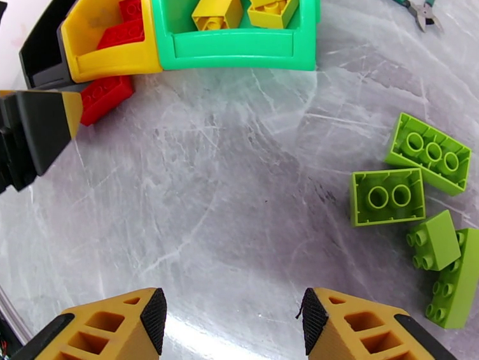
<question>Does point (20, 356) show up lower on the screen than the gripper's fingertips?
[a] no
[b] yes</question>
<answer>[b]</answer>
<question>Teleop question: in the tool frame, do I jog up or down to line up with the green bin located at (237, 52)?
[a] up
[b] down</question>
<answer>[a]</answer>
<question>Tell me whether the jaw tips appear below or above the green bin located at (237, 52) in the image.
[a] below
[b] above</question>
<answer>[a]</answer>
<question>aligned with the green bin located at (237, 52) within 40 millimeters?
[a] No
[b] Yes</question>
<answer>[a]</answer>
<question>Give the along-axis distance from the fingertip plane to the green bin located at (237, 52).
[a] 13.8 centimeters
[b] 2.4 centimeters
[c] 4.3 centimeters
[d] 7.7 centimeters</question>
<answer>[a]</answer>
